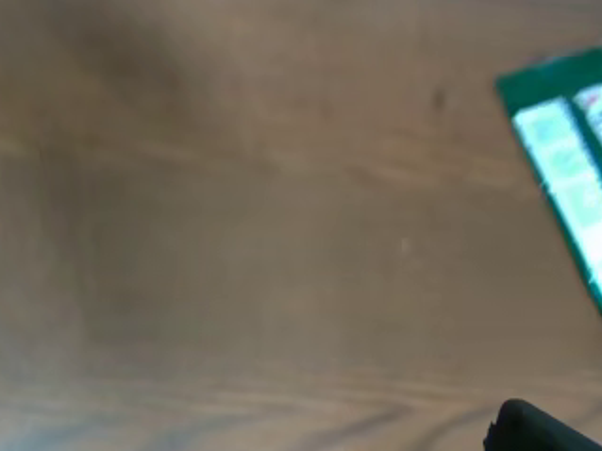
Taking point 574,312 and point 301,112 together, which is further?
point 574,312

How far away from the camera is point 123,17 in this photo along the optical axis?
475mm

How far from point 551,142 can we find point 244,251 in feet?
1.01

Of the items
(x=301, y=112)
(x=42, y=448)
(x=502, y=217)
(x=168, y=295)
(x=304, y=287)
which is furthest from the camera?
(x=502, y=217)

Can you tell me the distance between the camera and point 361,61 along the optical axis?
21.37 inches

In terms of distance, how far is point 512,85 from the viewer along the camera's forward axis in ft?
1.94

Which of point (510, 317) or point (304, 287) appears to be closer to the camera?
point (304, 287)

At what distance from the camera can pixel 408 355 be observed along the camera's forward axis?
0.49 meters

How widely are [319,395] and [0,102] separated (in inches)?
12.60

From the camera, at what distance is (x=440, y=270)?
1.715ft

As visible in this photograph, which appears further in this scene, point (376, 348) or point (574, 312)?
point (574, 312)

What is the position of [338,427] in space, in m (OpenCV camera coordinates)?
(0.026, 0.149, 0.462)

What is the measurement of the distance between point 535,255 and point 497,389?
0.402 feet

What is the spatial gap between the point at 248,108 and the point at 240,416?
0.24 meters

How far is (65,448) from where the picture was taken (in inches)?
15.42

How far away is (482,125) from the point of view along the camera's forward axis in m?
0.57

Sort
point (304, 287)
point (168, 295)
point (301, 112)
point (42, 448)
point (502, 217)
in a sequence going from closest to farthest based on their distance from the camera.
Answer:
point (42, 448) → point (168, 295) → point (304, 287) → point (301, 112) → point (502, 217)

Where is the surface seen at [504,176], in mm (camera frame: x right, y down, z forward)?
(178, -44, 567)

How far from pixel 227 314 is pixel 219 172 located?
4.30 inches

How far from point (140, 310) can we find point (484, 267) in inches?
11.37

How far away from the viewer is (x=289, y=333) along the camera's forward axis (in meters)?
0.47

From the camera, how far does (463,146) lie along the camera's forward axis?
559 mm

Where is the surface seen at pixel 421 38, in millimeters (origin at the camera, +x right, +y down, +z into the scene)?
(108, -170, 572)
